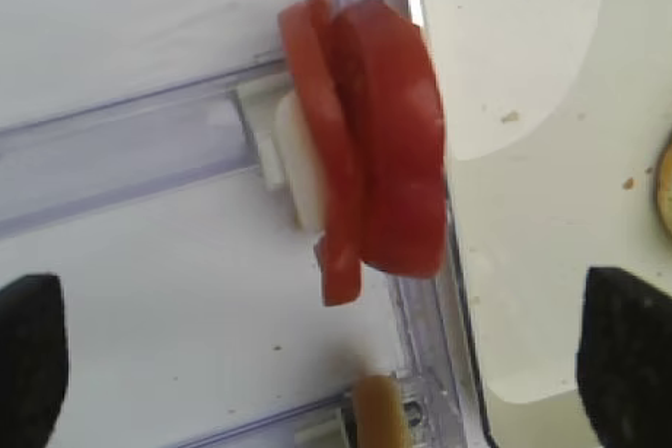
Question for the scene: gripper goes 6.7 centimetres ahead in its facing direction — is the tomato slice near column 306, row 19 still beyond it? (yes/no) Yes
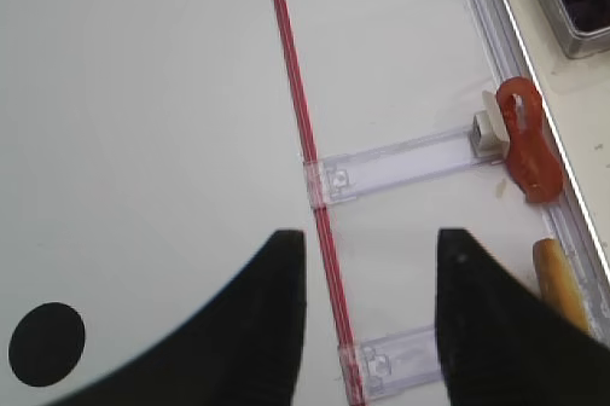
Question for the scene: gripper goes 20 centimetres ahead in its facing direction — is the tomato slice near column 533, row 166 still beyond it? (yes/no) Yes
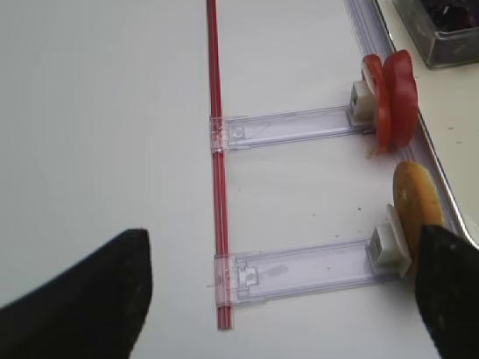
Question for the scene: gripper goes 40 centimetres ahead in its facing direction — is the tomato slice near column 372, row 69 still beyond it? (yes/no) No
